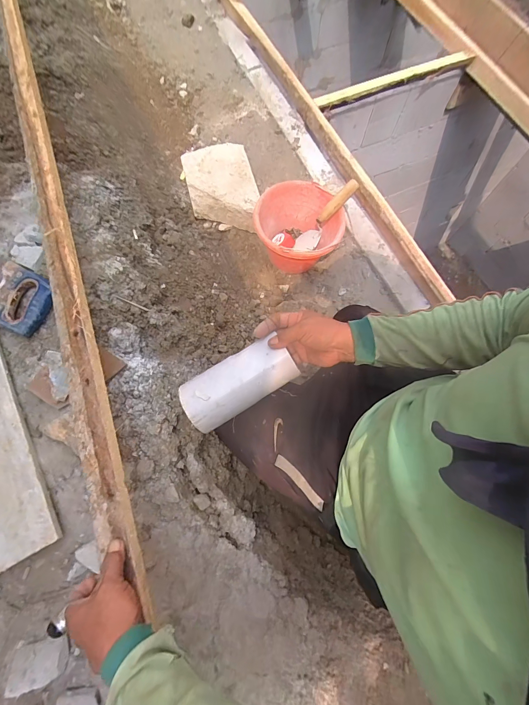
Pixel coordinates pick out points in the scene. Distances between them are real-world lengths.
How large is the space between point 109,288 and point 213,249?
0.368m

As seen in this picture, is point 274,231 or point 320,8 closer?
point 274,231

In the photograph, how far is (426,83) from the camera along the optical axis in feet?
3.945

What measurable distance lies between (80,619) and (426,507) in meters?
0.408

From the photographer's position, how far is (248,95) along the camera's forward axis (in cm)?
114.2

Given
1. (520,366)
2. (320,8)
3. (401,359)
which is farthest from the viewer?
(320,8)

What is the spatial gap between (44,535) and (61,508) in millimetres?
45

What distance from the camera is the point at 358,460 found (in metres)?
0.426

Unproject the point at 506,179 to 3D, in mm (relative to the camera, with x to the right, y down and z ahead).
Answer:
(1643, -1177, 2118)

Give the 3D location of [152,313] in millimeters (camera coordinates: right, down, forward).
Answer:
(-259, -91, 719)

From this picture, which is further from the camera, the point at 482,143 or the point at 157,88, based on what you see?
the point at 482,143

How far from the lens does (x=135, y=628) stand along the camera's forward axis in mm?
344

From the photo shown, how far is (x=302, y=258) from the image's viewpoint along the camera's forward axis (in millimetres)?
820

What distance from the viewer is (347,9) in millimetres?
1650

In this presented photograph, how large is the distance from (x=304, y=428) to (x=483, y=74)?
1.576 meters

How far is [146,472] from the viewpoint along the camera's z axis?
582mm

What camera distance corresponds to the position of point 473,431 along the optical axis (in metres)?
0.251

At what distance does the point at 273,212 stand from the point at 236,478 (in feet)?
2.457

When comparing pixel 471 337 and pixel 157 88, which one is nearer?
pixel 471 337

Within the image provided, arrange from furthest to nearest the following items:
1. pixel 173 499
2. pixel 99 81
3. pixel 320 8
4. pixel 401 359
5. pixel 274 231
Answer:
pixel 320 8
pixel 99 81
pixel 274 231
pixel 173 499
pixel 401 359

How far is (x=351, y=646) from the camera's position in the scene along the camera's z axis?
54.4 centimetres

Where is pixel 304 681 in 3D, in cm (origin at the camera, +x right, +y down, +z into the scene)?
(6.5, 53.0, 50.2)

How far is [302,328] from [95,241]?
1.831ft
